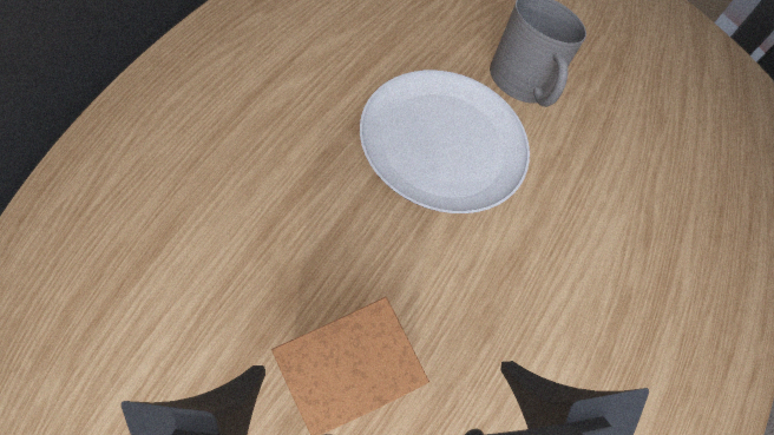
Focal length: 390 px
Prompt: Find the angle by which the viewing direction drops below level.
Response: 66°

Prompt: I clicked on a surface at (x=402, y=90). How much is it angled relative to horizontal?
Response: 30°

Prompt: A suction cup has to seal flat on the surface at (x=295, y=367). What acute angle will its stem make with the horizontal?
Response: 90°

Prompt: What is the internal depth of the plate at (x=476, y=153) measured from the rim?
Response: 1.4cm

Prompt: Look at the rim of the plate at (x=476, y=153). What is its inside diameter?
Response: 15.7cm

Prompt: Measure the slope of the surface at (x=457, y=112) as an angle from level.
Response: 0°

